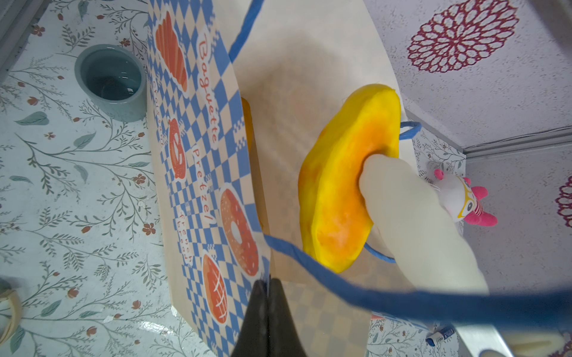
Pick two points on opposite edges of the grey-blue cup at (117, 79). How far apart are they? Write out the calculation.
Actual size ≈ 7.9 cm
Endpoints: (94, 103), (137, 59)
Size in pixels = √((137 − 94)² + (103 − 59)²) = 62 px
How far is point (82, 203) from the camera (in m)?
0.29
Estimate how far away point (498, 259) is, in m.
0.61
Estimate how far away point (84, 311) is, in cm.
28.3
